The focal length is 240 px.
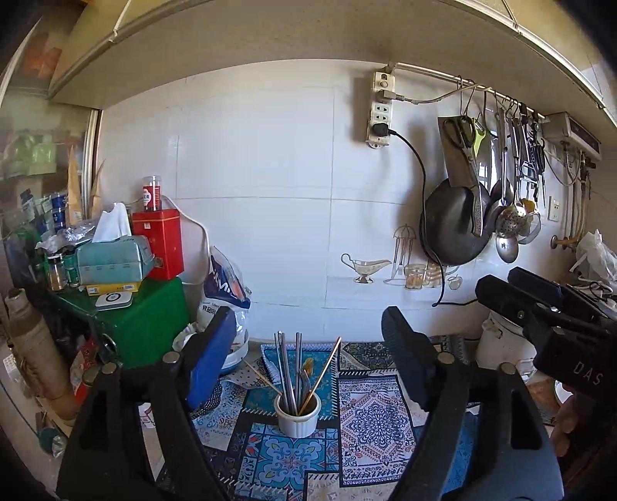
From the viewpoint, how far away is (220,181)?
58.5cm

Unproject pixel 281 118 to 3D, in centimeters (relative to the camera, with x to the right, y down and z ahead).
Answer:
(-7.0, -33.0, 53.4)

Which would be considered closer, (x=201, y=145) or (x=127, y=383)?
(x=127, y=383)

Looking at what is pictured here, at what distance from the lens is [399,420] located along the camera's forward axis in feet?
1.387

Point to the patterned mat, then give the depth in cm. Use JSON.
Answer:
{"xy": [370, 420], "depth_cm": 43.6}

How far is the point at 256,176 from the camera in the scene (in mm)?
576

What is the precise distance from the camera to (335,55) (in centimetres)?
45.6

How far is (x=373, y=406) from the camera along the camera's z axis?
48.1 cm

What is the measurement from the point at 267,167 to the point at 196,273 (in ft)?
1.227

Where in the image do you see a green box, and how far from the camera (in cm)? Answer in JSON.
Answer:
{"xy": [154, 320], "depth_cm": 47.6}

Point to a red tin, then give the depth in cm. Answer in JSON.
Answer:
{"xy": [158, 242], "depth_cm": 54.6}

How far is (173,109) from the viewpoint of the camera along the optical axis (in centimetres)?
53.9

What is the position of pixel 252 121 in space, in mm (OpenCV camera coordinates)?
(-148, -329, 541)

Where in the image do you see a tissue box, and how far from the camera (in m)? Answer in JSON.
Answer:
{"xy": [112, 258], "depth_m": 0.424}

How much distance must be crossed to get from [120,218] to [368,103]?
69.3 centimetres

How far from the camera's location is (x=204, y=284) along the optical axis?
1.952 ft

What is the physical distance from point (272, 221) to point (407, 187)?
35.7cm

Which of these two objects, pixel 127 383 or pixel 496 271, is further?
pixel 496 271

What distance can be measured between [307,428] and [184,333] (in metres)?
0.393

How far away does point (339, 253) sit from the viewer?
60.9 cm

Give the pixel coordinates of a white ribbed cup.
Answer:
[297,414]

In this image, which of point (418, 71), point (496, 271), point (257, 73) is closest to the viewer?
point (418, 71)
